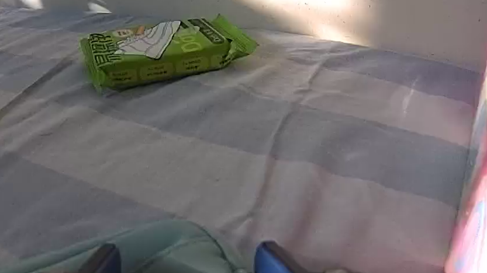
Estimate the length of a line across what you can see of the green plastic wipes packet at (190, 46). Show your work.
True size ≈ 13.3 cm
Edges: (86, 64), (249, 37)
Size in the image = √((249 − 86)² + (64 − 37)²) = 165 px
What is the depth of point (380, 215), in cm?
20.9
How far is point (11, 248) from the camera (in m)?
0.216
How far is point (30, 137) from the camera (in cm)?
29.1
